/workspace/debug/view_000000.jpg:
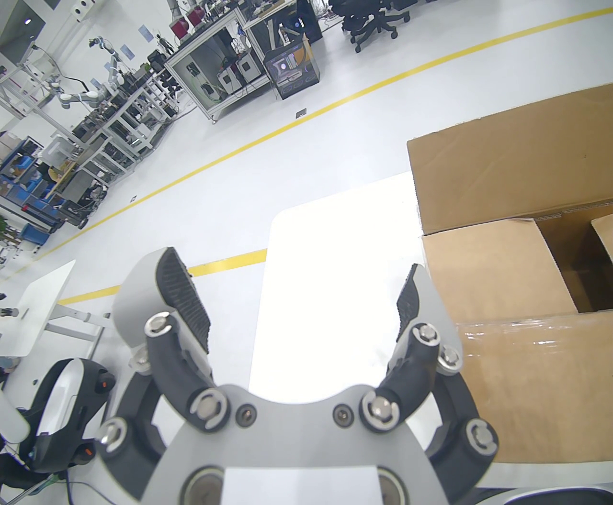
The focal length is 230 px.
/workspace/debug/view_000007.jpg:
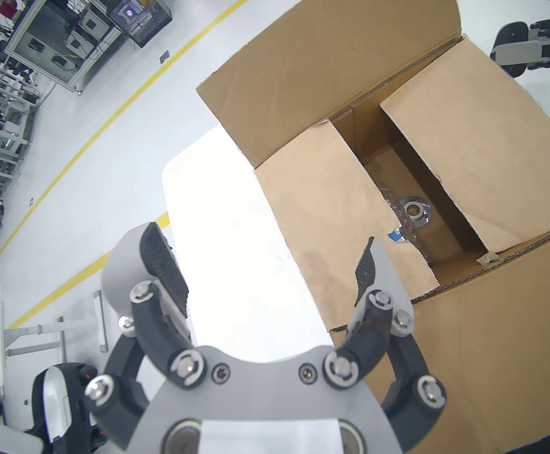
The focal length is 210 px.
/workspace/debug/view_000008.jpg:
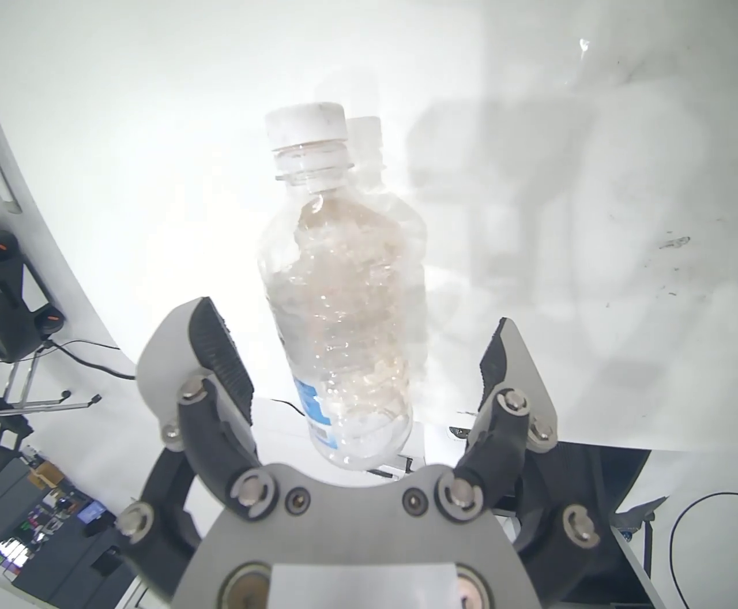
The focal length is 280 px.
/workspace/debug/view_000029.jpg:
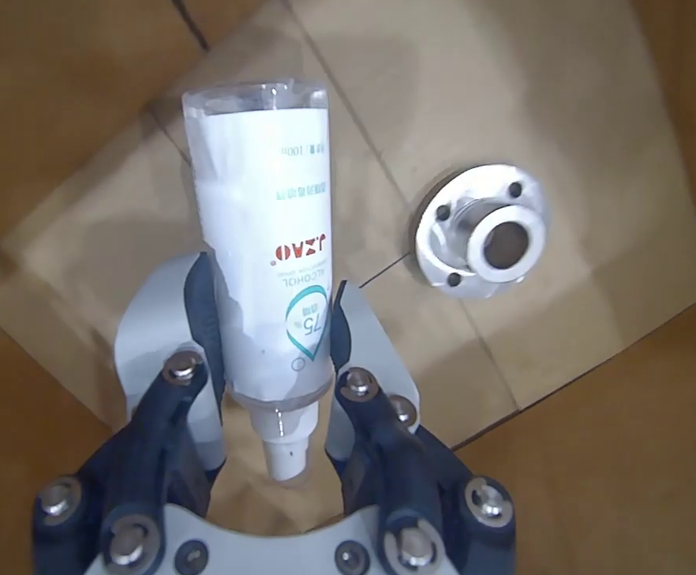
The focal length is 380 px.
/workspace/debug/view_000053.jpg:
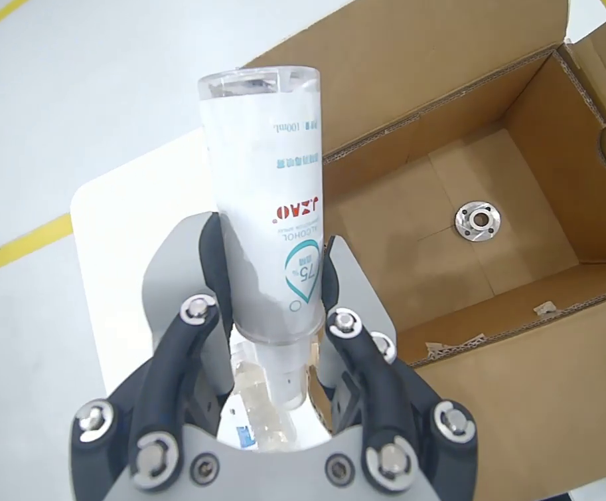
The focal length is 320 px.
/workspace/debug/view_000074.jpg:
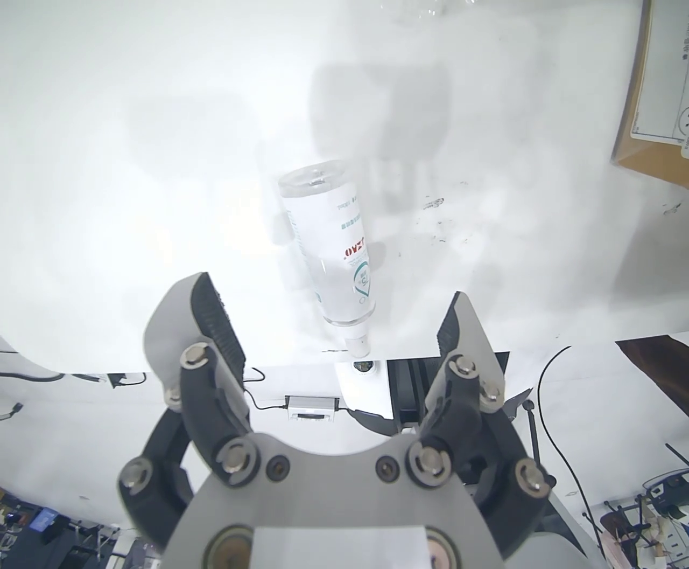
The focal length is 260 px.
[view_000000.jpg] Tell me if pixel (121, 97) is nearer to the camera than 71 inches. no
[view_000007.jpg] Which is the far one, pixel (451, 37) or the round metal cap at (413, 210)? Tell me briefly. Looks like the round metal cap at (413, 210).
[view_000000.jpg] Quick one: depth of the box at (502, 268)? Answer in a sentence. That's 9.3 inches.
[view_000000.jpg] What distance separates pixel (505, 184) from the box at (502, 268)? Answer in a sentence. I get 3.8 inches.
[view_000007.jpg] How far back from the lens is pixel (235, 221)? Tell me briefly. Looks like 19.1 inches.
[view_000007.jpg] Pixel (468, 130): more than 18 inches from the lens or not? no
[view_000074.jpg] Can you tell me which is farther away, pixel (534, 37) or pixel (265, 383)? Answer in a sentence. Pixel (265, 383) lies farther out.
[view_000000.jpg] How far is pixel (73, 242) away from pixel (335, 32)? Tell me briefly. Somewhere around 205.2 inches.
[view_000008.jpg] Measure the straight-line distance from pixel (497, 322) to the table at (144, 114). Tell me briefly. Estimated: 10.0 inches.
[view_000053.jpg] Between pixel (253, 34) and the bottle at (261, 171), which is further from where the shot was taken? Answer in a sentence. Pixel (253, 34) is further away.
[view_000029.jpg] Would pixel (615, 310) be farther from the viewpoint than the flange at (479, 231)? yes
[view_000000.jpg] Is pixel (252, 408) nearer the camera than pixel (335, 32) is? yes
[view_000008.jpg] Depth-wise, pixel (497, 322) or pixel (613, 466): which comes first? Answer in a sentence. Pixel (497, 322) is closer to the camera.
